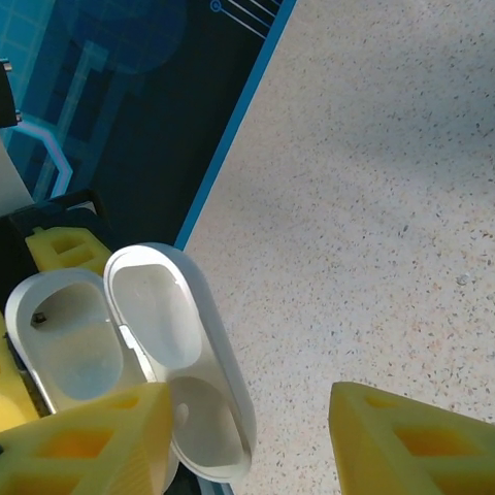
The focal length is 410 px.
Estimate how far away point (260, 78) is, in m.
0.645
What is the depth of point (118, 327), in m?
0.102
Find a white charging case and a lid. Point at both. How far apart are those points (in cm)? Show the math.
White charging case: pixel (92, 337), depth ≈ 10.4 cm
Lid: pixel (163, 308), depth ≈ 9.4 cm
Difference in the image plane ≈ 2.2 cm
Depth difference = 10.4 - 9.4 = 1.0 cm
Distance = √(difference in the image plane² + depth difference²) = √(2.2² + 1.0²) = 2.4 cm
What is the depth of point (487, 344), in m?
0.236
